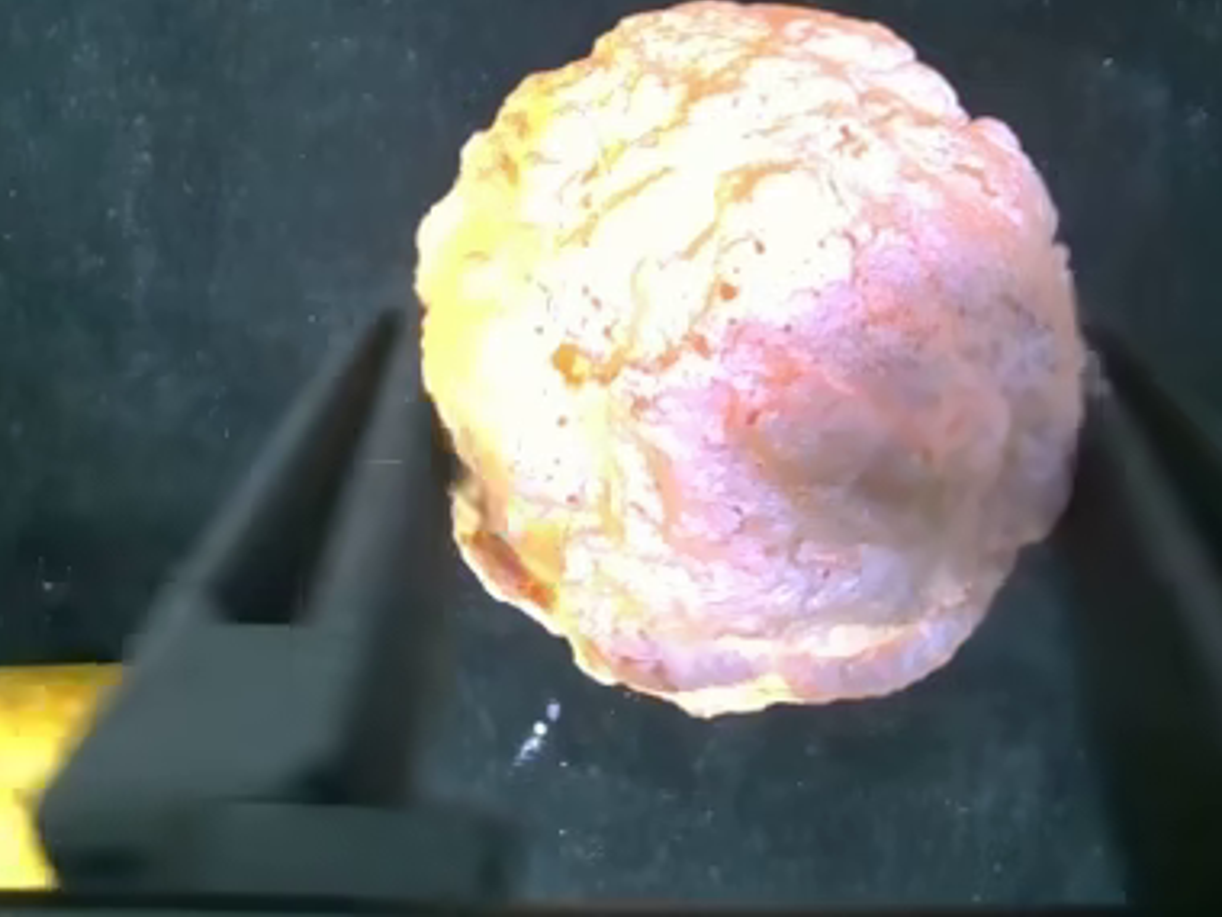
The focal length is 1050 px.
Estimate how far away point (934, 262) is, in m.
0.089
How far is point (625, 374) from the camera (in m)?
0.089
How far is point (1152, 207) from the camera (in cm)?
13.0
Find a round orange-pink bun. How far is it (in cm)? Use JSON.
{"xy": [750, 304], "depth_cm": 8.5}
